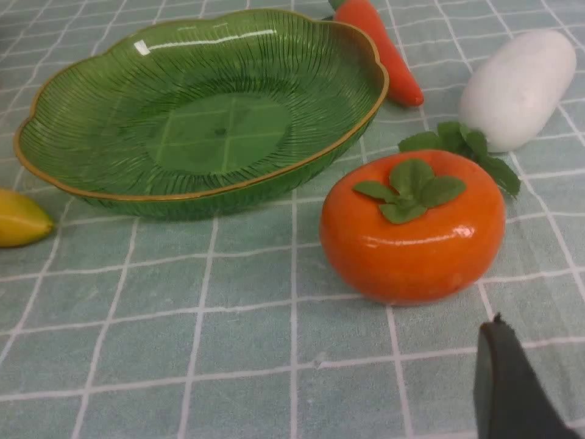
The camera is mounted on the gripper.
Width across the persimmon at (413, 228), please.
85 millimeters

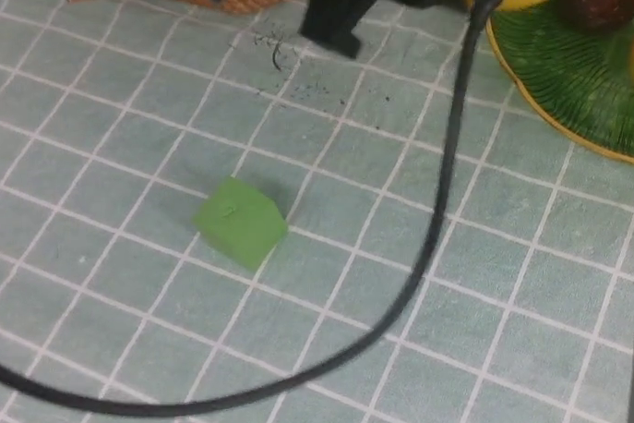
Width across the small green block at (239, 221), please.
49 millimeters

